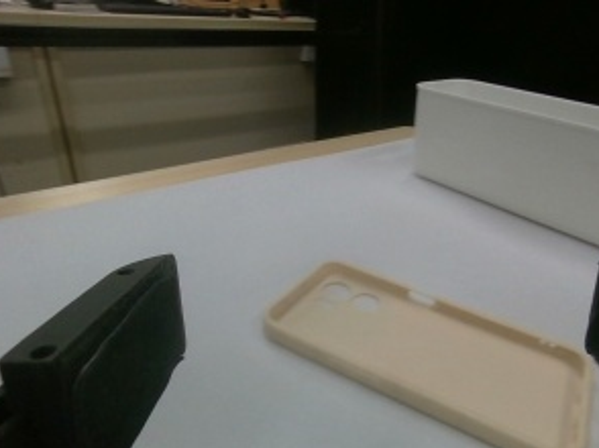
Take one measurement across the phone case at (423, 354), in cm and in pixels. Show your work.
Actual span ~ 17.2 cm
Edges: (281, 297), (589, 421)
Span in the image = sqrt((589 - 281)**2 + (421 - 297)**2) = 332 px
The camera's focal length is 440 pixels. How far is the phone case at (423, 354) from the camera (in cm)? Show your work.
Distance from the camera = focal length * actual span / span in the image = 440 * 17.2 / 332 = 22.8 cm
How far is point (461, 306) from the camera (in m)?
0.273
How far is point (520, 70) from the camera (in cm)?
108.2
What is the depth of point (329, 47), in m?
1.359
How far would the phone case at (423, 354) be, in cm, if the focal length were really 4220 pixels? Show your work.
Distance from the camera = focal length * actual span / span in the image = 4220 * 17.2 / 332 = 218.6 cm
